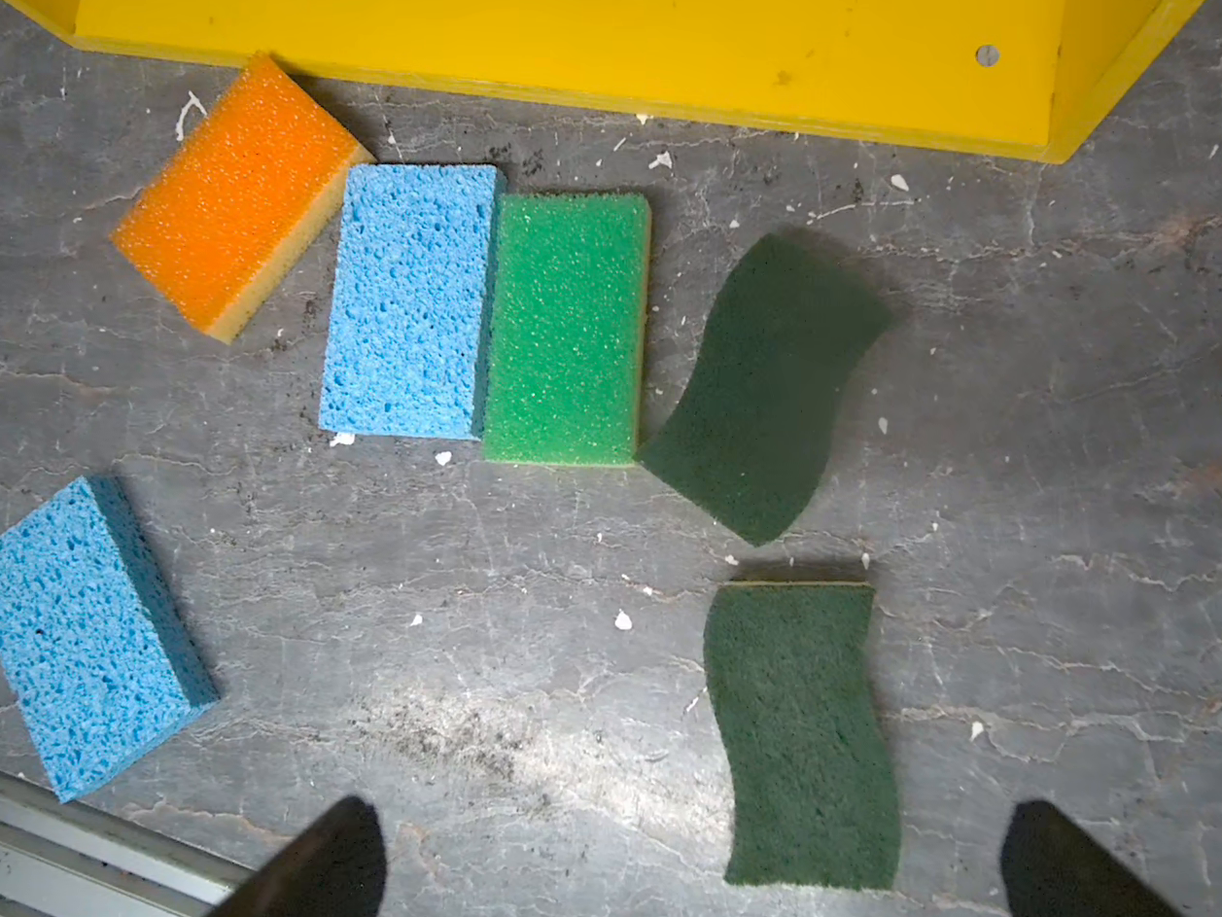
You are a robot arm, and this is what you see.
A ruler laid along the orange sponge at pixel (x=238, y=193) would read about 0.113 meters.
